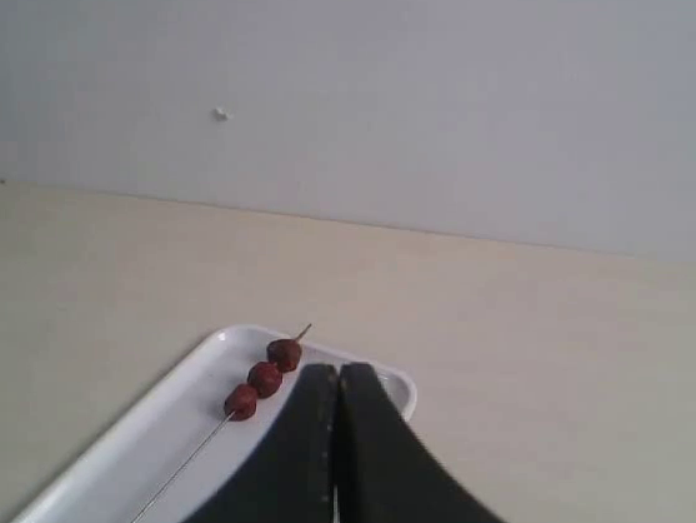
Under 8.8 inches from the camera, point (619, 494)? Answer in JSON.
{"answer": false}
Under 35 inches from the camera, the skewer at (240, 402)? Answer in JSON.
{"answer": true}
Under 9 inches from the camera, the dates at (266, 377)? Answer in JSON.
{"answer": false}
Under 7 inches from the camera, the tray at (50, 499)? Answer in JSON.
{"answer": false}
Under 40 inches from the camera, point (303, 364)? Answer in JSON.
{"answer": true}
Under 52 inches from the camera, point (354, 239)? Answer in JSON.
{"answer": true}
